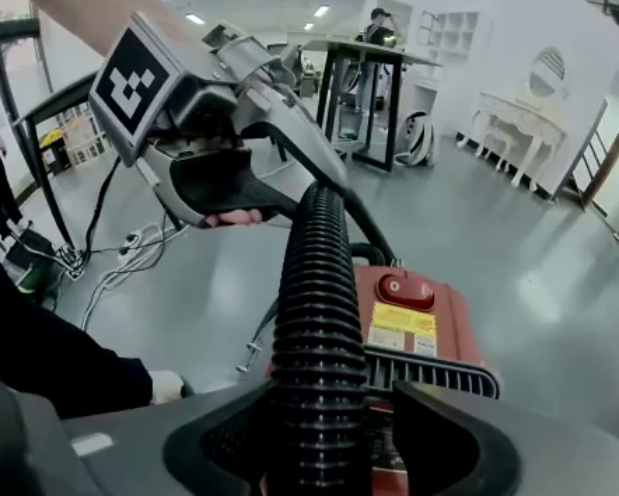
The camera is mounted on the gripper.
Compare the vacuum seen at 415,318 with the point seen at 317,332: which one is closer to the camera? point seen at 317,332
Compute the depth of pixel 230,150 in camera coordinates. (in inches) 6.8
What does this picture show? It shows a gripper's view of a black ribbed hose and a red machine with a power switch, in a bright room with a grey floor and white furniture.
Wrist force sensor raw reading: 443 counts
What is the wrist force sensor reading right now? The wrist force sensor reads 443 counts.
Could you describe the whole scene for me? A black ribbed hose runs up the middle of the view, held between two dark gripper jaws, with a red machine behind it on a shiny grey floor. Another hand-held gripper with a black and white square marker reaches in from the upper left. In the background there are tables, white furniture, cables on the floor and a person wearing a cap.
